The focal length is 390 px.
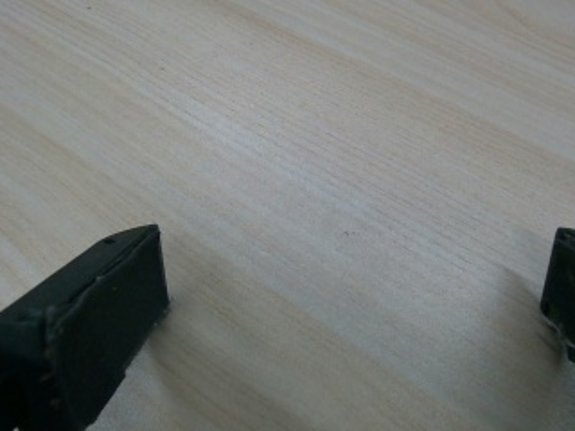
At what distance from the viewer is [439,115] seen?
0.404ft

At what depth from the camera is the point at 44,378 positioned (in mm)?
58

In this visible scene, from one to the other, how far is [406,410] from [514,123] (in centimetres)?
9.4

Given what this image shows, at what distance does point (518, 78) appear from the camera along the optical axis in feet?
0.420

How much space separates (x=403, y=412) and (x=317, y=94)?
0.320ft

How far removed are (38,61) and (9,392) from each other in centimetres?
12.7

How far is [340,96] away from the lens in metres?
0.129

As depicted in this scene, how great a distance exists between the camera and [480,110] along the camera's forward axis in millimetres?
123

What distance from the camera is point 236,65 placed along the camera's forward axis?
0.138 meters

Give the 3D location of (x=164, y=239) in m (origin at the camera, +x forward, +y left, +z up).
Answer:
(0.111, 0.034, -0.007)

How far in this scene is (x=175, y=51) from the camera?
0.143m

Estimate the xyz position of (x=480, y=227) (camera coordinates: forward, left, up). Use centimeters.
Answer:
(10.6, -5.5, -0.3)

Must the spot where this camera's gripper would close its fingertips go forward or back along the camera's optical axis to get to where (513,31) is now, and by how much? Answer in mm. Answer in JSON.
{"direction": "forward", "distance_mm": 27}

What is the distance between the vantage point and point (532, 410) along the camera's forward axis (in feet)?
0.280

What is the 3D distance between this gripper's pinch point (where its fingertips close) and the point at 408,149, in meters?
0.036

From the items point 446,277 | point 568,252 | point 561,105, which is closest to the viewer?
point 568,252

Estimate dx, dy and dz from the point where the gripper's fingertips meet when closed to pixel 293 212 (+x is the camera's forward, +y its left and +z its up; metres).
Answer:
(0.001, 0.016, 0.009)

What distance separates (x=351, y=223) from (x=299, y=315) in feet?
0.096

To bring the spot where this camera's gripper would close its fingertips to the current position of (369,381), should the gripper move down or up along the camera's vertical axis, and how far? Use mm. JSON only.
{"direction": "down", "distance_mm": 31}

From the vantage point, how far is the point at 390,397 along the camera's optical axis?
89 mm

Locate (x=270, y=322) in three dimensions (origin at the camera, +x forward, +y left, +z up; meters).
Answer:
(0.099, 0.004, -0.027)

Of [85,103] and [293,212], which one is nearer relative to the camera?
[293,212]

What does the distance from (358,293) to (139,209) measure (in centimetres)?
6.7

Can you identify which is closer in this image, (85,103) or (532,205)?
(532,205)

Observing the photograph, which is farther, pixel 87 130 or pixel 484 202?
pixel 87 130

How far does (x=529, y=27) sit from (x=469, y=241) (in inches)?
3.67

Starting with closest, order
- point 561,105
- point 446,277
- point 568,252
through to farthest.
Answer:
point 568,252, point 446,277, point 561,105
